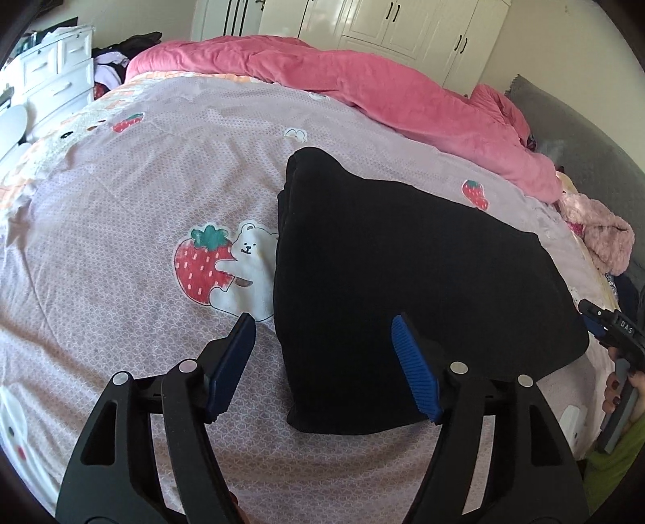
Is it pixel x=417, y=92 or pixel x=136, y=330 that's farther from the camera?
pixel x=417, y=92

Please report how much more distance separates the camera from pixel x=305, y=132 than from pixel x=186, y=318. A rough figure will do.
18 cm

From the camera, how far is pixel x=467, y=73? A rough figure will do.
179 cm

Is it pixel x=448, y=76 or pixel x=358, y=93 that's farther from the camera?
pixel x=448, y=76

I want to know how far pixel x=358, y=93 is from pixel x=136, y=330. A rough figure will do.
55 cm

